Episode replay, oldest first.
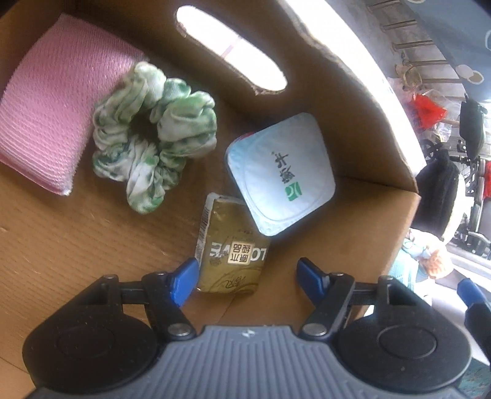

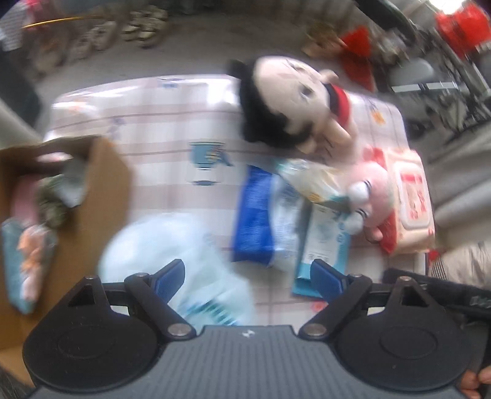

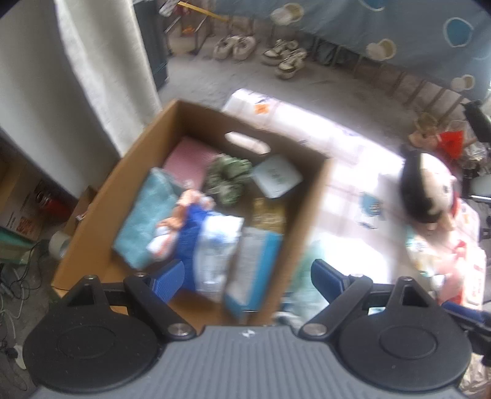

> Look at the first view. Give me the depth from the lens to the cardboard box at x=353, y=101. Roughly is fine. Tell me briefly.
Roughly 4 inches.
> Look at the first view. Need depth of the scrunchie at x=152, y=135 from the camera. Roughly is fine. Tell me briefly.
About 5 inches.
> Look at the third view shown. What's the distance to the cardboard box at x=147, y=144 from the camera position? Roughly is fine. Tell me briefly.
13 inches.
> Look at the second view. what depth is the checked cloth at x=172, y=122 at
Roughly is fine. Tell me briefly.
Maybe 14 inches.
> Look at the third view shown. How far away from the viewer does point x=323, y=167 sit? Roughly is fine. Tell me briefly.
Looks like 14 inches.
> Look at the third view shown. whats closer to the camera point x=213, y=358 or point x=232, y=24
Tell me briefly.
Point x=213, y=358, I think.
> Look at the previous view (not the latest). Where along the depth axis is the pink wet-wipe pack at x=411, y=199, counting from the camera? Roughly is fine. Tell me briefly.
It's roughly 13 inches from the lens.
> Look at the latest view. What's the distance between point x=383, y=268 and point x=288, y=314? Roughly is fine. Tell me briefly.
9 inches
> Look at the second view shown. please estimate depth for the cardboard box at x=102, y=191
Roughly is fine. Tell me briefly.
9 inches from the camera.
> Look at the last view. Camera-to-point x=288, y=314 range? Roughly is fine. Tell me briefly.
It's 10 inches away.
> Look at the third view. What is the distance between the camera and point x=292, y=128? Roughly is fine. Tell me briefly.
Depth: 19 inches.
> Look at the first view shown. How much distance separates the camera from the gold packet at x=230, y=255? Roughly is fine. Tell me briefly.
Estimated at 7 inches.
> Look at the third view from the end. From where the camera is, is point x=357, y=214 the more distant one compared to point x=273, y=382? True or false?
true
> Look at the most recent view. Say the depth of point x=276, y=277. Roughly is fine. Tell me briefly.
It's about 12 inches away.
